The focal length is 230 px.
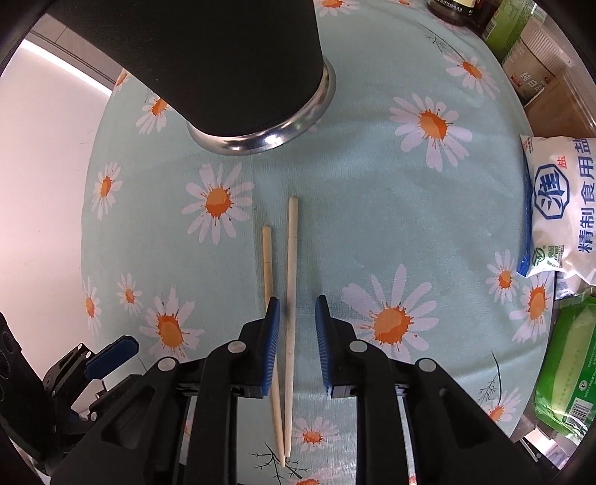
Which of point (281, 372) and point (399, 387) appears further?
point (281, 372)

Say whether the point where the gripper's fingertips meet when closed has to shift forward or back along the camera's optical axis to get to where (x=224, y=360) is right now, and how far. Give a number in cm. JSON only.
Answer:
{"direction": "back", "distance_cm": 5.9}

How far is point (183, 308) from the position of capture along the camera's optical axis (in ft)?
0.479

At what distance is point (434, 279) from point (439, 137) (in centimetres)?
9.4

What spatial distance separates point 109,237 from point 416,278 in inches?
9.94

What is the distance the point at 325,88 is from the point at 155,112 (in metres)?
0.159

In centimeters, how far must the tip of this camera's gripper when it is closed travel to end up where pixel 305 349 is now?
2.6

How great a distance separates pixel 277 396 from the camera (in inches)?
5.12

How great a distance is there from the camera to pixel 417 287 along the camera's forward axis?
119mm

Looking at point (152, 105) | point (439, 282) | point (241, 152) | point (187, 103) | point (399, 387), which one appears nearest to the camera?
point (399, 387)

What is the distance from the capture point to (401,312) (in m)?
0.120

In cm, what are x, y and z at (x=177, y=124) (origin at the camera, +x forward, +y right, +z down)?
(15.3, -9.9, -10.4)

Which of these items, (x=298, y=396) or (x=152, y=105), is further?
(x=152, y=105)

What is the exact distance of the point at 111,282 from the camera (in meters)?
0.163

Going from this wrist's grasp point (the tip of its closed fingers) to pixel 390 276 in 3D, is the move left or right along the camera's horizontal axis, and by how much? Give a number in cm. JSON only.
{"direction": "right", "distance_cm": 5.3}

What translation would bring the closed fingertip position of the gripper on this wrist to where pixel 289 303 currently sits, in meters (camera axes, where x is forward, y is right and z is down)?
(0.003, -0.004, -0.004)

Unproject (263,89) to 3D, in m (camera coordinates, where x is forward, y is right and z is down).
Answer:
(0.094, -0.016, -0.079)

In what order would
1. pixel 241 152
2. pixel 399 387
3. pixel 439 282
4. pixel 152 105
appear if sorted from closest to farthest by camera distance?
pixel 399 387, pixel 439 282, pixel 241 152, pixel 152 105

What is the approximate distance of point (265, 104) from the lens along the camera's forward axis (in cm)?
10.7

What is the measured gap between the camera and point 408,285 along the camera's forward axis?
120 millimetres

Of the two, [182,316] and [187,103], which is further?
[182,316]

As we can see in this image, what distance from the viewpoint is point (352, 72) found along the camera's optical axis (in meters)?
0.129

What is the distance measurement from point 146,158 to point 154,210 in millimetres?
54

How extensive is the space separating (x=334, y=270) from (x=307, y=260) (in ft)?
0.054

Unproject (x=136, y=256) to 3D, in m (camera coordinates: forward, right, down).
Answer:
(0.156, -0.131, 0.007)

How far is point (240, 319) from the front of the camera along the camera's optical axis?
13.8 centimetres

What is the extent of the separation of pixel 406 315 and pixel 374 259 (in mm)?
39
